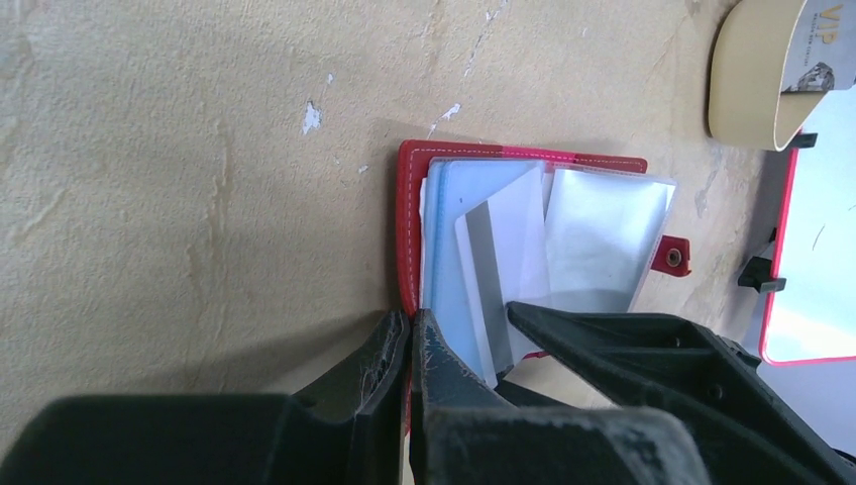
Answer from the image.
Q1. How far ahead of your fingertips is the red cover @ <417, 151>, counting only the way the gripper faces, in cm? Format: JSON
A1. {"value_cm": 3.6}

